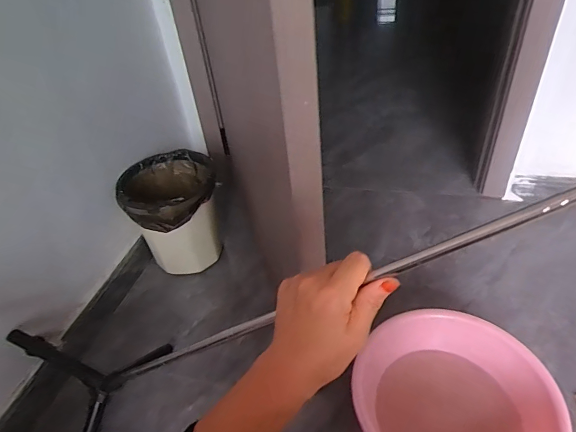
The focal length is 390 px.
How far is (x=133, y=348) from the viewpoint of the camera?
1016 millimetres

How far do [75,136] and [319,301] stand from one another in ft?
2.673

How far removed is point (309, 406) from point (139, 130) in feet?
2.893

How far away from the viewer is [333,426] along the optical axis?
2.678 ft

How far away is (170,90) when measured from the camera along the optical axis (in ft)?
4.094

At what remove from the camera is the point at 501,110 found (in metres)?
1.216

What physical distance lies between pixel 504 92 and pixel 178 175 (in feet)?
3.346

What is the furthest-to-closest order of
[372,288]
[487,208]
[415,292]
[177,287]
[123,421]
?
[487,208], [177,287], [415,292], [123,421], [372,288]

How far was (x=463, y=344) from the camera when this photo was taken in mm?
813

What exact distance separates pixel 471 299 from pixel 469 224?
12.54 inches

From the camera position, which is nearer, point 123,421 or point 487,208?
point 123,421

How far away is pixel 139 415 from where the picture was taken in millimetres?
858

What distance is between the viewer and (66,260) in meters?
0.942

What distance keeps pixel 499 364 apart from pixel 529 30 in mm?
876

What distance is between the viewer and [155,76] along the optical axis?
3.785ft

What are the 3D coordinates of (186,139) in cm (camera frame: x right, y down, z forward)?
(-36.7, -27.6, 142.0)

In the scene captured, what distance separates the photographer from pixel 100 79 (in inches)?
34.56

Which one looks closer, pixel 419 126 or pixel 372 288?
pixel 372 288

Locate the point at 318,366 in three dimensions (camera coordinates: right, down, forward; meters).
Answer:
(0.024, 0.118, 0.308)

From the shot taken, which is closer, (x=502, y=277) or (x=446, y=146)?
(x=502, y=277)

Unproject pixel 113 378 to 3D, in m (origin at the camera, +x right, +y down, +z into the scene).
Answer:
(-0.344, 0.320, 0.779)

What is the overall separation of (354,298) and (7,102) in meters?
0.595

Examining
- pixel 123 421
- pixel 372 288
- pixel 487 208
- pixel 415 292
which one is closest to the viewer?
pixel 372 288
